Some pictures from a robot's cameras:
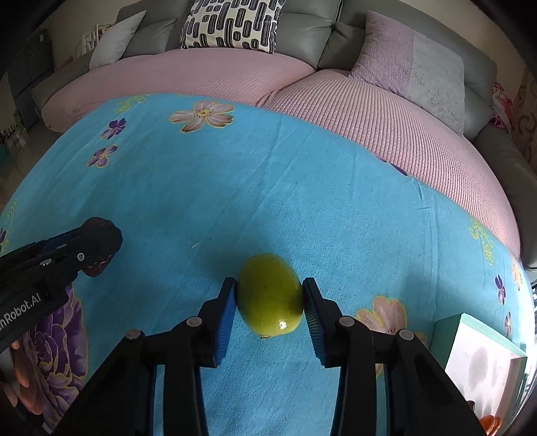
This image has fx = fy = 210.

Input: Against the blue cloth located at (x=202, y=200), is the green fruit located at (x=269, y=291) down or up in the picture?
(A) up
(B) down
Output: B
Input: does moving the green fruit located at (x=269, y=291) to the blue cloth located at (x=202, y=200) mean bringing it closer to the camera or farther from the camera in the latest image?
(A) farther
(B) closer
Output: A
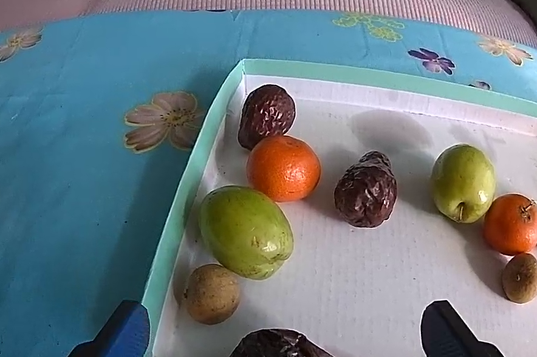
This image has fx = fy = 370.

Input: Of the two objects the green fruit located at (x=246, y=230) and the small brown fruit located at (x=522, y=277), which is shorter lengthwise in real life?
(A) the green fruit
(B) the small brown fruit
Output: B
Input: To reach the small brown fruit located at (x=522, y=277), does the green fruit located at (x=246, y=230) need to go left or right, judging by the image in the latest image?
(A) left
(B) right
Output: B
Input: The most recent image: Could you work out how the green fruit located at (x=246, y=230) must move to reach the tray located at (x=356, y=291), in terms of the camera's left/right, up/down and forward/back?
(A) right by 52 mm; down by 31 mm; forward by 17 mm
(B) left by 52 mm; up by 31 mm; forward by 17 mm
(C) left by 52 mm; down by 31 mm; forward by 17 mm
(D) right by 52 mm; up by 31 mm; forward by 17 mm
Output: A
